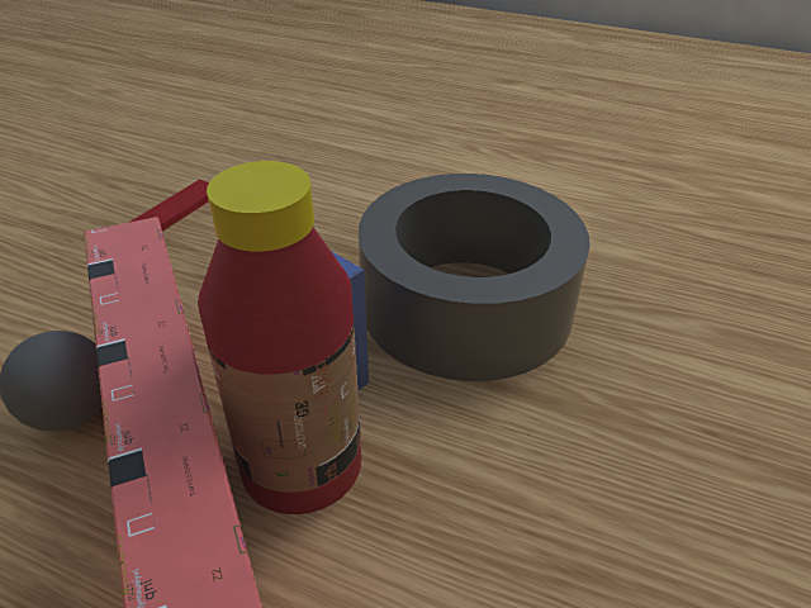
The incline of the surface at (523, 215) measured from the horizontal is 90 deg.
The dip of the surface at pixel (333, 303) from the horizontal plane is 65 deg.
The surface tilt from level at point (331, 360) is 89 deg.
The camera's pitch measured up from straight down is 50 deg.
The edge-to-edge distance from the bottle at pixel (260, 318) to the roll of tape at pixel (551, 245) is 2 in.
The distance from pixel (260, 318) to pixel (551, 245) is 7 in.
